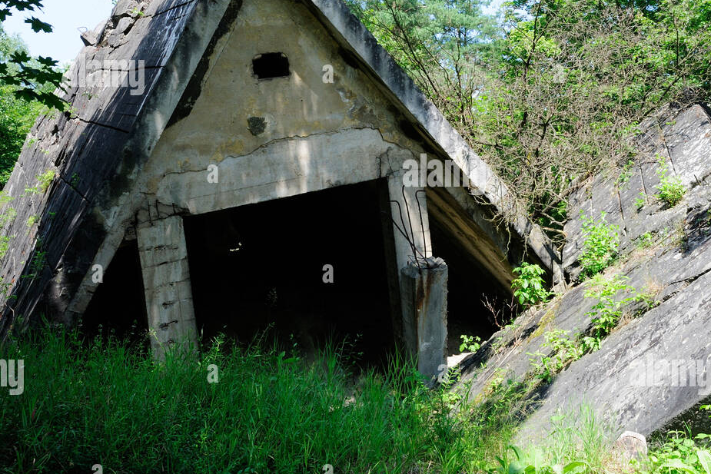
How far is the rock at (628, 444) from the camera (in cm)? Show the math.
Edge pixels: (613, 446), (647, 446)
True size: about 19.2 cm
Apparent size = 647 - 613 = 34 px
Focal length: about 690 px
Distance = focal length * true size / apparent size = 690 * 19.2 / 34 = 389.6 cm
